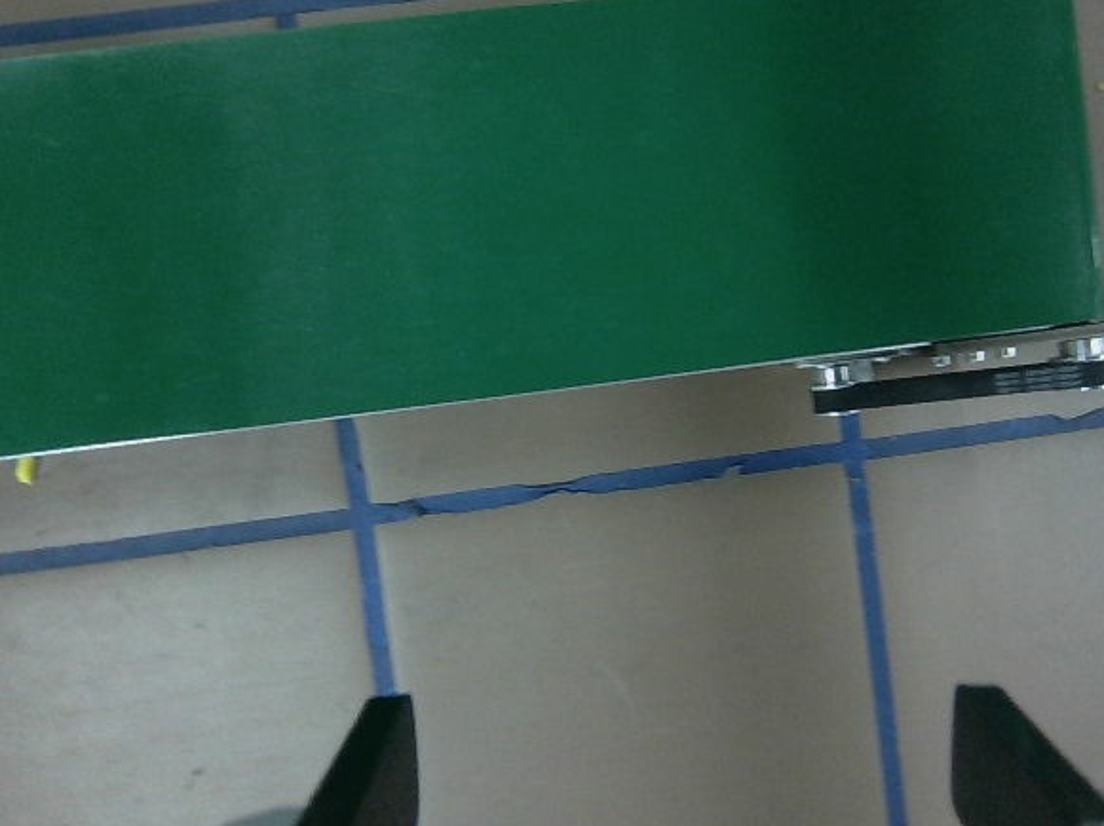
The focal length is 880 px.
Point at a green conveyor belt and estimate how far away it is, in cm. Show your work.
Position in the image: (306, 225)
Edges: (512, 9), (553, 389)
Size in the image = sqrt((553 - 512)^2 + (389 - 9)^2) = 382 px
True size: about 14.8 cm
Distance = focal length * true size / size in the image = 880 * 14.8 / 382 = 34.1 cm
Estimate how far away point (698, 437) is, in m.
0.426
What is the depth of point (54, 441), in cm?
33.5
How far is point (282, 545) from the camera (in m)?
0.415
